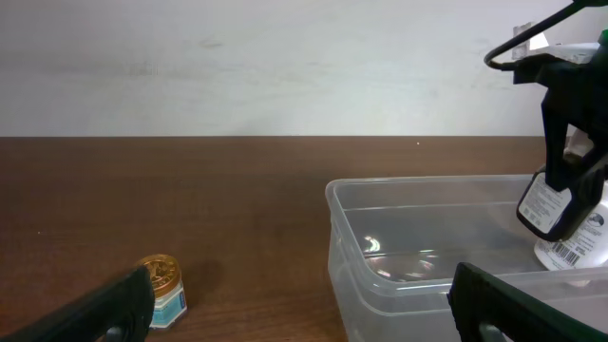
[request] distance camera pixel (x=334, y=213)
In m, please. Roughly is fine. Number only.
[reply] 0.26
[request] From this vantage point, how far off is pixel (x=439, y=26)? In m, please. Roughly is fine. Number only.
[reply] 0.59
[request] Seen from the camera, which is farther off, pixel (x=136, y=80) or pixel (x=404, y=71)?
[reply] pixel (x=404, y=71)
